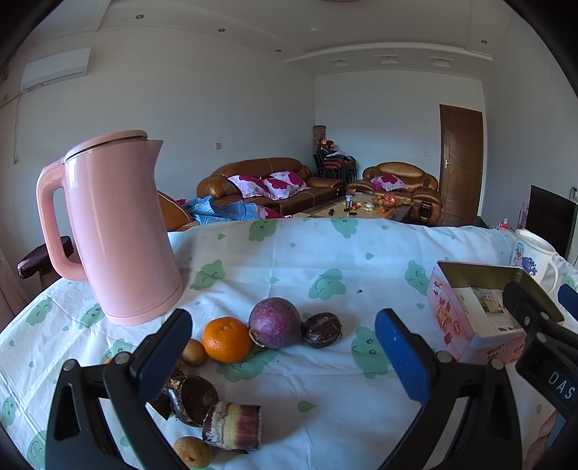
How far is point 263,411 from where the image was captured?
138mm

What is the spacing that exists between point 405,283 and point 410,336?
0.25 meters

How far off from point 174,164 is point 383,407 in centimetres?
268.5

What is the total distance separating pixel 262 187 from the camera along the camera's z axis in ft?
7.96

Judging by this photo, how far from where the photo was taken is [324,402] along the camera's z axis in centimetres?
14.2

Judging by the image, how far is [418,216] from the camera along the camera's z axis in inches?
106.92

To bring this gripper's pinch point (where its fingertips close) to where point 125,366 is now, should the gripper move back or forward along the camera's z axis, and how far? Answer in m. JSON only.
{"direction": "back", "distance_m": 0.075}

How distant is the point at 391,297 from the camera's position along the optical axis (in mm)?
261

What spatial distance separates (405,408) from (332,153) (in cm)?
429.4

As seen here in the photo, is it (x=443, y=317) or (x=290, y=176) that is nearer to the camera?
(x=443, y=317)

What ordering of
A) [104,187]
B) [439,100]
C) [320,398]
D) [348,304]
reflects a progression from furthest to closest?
[439,100] → [348,304] → [104,187] → [320,398]

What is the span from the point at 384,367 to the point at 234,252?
10.25 inches

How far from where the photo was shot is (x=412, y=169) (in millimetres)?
3158

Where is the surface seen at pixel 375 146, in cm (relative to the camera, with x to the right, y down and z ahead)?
(178.9, -194.5, 368.4)

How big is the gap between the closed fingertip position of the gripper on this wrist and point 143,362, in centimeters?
8.7

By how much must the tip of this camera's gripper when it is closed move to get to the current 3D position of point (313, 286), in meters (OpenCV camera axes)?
(0.043, 0.018, 0.165)

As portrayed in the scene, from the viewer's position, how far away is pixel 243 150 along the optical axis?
294.5 cm

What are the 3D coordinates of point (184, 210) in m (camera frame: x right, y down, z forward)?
(-0.550, -0.206, 1.140)

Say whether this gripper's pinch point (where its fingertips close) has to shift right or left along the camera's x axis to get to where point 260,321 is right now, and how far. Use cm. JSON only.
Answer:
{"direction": "left", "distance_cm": 2.0}

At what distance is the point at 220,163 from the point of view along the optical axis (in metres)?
2.70

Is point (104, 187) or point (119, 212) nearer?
point (104, 187)

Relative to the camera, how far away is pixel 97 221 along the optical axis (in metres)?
0.18

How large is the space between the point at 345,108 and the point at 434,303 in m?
4.67

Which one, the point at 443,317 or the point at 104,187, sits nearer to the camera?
the point at 104,187

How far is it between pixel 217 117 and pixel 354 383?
308.5 cm

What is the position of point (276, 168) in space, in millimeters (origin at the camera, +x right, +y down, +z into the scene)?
(-82, -1163, 3127)

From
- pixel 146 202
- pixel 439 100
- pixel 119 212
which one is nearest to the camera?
pixel 119 212
